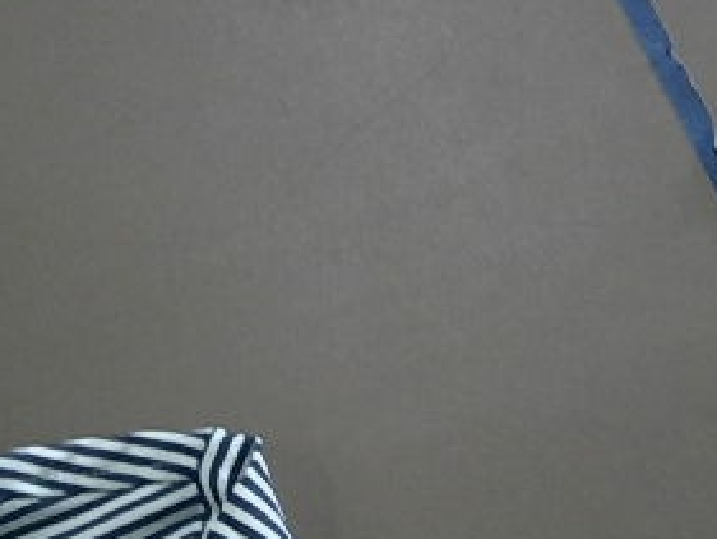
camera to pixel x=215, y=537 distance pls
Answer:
13.1in.
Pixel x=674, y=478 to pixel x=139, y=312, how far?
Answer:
7.0in.
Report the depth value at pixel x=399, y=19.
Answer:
16.8in.
